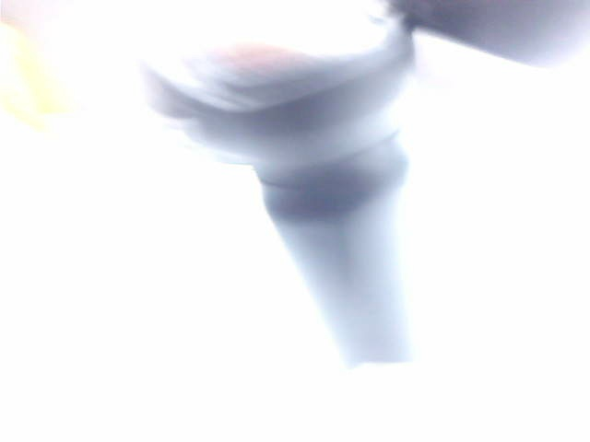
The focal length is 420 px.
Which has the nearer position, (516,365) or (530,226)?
(516,365)

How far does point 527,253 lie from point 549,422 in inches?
5.42

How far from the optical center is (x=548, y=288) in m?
0.287

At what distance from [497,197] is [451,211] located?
4.4 cm

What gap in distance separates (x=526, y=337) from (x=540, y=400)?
0.043 m

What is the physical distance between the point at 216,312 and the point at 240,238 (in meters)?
0.110

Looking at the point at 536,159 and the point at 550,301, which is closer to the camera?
the point at 550,301

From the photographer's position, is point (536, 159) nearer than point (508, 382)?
No

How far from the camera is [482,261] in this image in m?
0.326

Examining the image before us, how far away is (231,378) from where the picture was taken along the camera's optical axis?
300mm

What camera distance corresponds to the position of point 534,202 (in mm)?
371

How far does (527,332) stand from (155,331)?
11.33 inches

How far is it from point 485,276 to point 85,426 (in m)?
0.309

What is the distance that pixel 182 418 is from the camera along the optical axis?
28.3cm

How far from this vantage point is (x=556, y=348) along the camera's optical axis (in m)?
0.249

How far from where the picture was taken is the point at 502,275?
0.308 meters

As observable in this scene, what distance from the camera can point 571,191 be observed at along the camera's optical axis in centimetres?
37.0

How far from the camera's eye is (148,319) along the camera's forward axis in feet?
1.255

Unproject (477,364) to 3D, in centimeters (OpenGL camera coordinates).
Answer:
(10.7, -8.8, -25.5)

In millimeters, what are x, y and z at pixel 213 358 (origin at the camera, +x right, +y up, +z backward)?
(-66, -106, -320)

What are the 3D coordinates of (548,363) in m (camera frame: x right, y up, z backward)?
(0.143, -0.083, -0.243)
